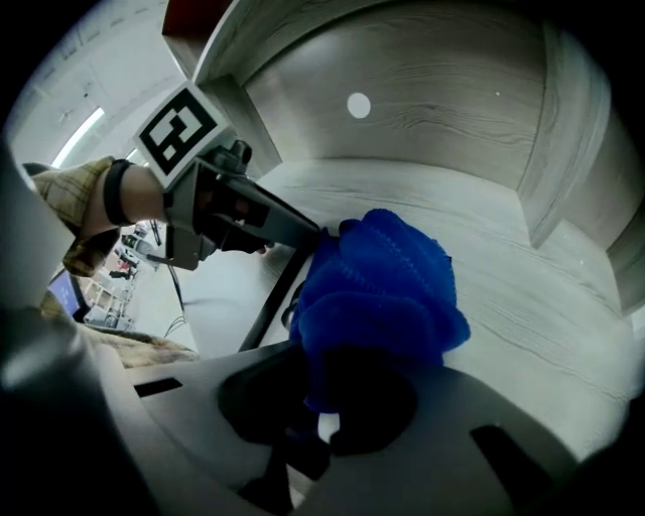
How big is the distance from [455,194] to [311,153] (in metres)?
0.359

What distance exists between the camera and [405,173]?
0.221 m

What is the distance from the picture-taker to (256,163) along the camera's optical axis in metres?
0.403

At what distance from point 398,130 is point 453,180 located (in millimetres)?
130

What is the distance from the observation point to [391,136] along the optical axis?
0.732 feet

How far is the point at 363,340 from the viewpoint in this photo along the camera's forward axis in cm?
8.3

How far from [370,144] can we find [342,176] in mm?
100

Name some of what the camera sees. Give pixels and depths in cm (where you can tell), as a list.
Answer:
- grey table [524,303]
- blue cloth [378,287]: 10.2 cm

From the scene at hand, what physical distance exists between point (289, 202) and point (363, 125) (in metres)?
0.213

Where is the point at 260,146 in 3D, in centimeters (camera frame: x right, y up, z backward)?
(-19.2, 35.1, -38.6)

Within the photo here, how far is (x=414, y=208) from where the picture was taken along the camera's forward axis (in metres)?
0.172

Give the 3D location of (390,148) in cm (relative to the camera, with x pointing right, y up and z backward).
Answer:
(13.2, 21.8, -24.4)

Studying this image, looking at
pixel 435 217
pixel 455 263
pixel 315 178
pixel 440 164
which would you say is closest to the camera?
pixel 455 263

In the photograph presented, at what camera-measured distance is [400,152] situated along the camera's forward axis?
0.238 m

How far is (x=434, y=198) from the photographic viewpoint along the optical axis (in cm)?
17.2

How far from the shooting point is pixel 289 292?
150mm

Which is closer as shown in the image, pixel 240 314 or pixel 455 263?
pixel 455 263
